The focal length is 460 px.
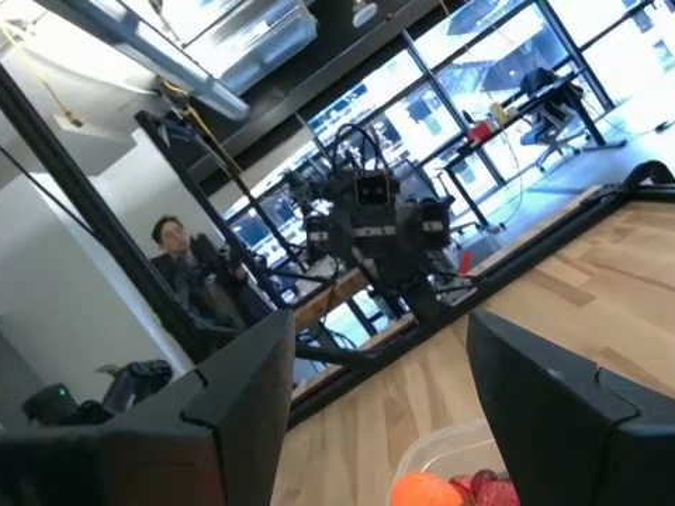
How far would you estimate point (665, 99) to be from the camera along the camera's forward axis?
149.58 inches

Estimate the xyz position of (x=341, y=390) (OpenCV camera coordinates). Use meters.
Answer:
(0.007, 0.236, 0.793)

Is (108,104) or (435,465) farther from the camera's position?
(108,104)

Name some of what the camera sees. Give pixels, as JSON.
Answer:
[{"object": "person", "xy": [176, 260]}]

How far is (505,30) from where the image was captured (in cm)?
389.2

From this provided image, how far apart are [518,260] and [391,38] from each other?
373.1cm

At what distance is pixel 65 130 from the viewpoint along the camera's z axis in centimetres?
340.5

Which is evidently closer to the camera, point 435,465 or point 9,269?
point 435,465

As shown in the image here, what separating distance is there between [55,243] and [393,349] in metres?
3.41

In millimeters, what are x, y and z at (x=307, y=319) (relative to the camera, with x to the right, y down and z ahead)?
(-113, 254, 1758)

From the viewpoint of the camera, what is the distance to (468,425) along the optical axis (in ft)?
1.26

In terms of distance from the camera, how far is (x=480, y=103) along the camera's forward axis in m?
3.96

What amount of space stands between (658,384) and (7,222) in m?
4.08

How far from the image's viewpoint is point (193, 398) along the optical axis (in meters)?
0.07

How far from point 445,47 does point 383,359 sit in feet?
12.54

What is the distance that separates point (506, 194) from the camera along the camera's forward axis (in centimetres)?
398.4

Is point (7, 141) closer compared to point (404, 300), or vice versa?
point (404, 300)

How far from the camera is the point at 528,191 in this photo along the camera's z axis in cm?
395.8
